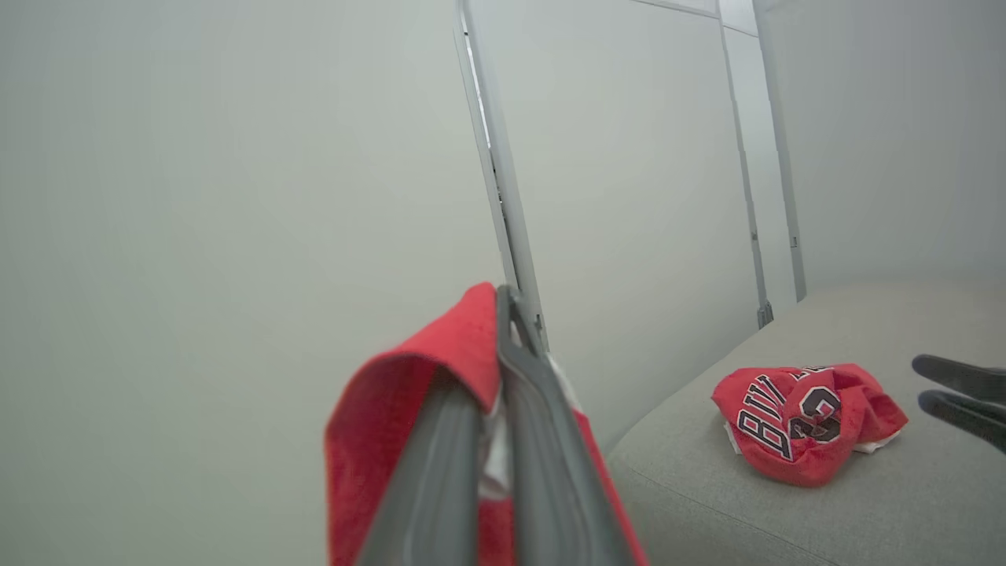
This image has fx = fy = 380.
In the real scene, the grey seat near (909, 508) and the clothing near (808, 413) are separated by 116 mm, point to point.
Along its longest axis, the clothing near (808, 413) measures 176 mm.
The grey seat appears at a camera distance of 347 mm.
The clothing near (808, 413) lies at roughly 417 mm from the camera.
